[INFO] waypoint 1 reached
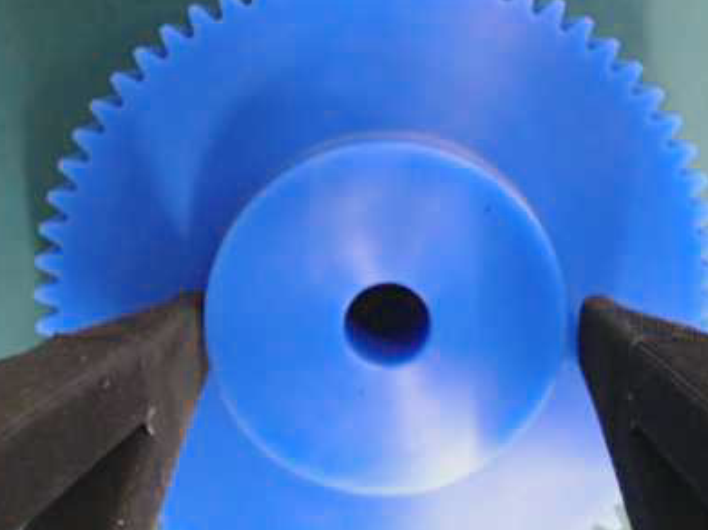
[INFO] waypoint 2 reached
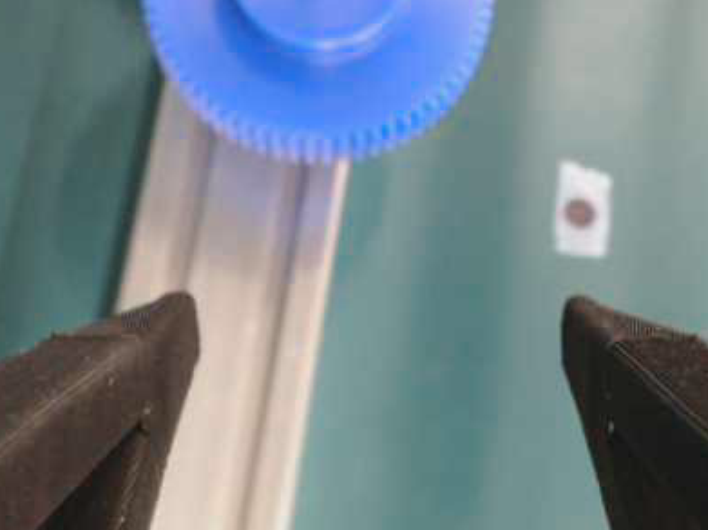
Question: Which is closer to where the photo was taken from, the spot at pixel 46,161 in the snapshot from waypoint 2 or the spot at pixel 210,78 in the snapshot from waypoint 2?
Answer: spot at pixel 210,78 in the snapshot from waypoint 2

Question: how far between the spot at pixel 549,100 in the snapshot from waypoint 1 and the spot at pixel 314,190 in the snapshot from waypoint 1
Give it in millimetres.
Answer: 38

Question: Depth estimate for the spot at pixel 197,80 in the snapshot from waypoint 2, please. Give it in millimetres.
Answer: 316

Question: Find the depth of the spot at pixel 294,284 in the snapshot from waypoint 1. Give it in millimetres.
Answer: 150

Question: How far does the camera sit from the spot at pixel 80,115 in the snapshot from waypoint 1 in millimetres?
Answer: 160

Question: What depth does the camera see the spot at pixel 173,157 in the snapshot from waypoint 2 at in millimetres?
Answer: 366

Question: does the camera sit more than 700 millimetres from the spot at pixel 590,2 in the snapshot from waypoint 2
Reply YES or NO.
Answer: NO

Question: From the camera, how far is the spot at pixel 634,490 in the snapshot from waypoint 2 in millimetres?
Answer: 134

